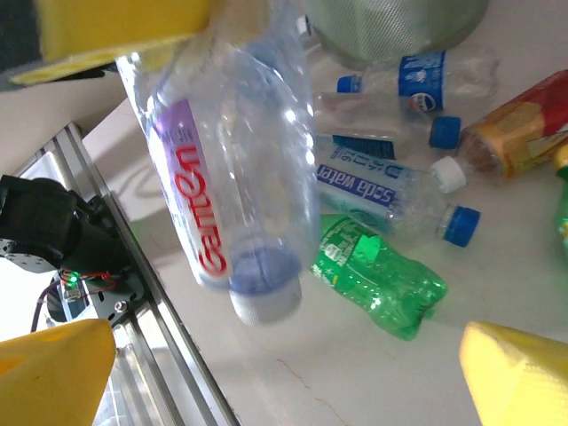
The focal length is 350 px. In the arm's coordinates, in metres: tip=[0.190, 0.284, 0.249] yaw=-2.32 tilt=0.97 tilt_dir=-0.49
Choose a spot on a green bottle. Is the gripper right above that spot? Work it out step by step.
Green bottle: pixel (382, 275)
Where the gripper would land: (380, 369)
Gap right in the image ≈ 0.014 m
Gap up in the image ≈ 0.065 m
Image right, in the arm's axes = (cos(yaw), sin(yaw)) = (cos(-2.32), sin(-2.32)) = (-0.681, -0.732)
Image up, in the arm's axes = (-sin(yaw), cos(yaw)) = (0.732, -0.681)
Move = gap right × image right + gap up × image up = 0.014 × (-0.681, -0.732) + 0.065 × (0.732, -0.681) = (0.038, -0.055) m
New position = tip + move = (0.190, 0.284) + (0.038, -0.055) = (0.228, 0.229) m
Length of the move = √(0.038² + (-0.055)²) = 0.067 m
Lined up (within 0.02 m)? 0.067 ≥ 0.02, so no
